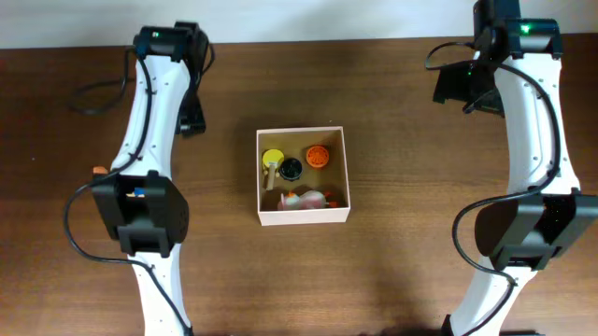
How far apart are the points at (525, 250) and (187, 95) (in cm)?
53.1
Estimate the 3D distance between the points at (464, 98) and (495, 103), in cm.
4.9
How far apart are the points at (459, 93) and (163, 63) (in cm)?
47.6
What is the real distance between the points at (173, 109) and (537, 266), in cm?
51.9
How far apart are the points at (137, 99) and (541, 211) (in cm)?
51.0
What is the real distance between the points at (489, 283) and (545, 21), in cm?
35.2
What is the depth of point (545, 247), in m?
0.521
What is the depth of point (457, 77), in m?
0.726
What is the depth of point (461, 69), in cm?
72.7
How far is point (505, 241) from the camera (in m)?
0.510
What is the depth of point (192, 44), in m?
0.611
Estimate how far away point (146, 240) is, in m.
0.571
